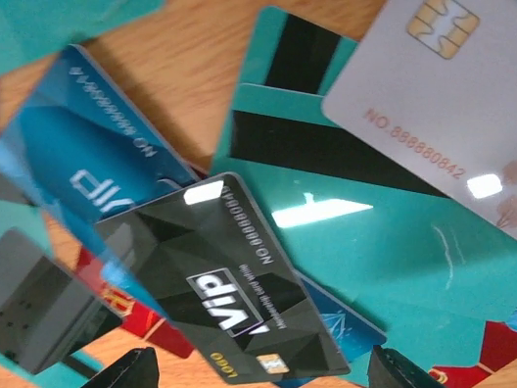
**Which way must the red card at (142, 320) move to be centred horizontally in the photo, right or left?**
right

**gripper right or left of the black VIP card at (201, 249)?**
right

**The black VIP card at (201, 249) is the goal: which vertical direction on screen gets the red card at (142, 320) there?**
up

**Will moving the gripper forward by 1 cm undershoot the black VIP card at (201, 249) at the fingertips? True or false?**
true

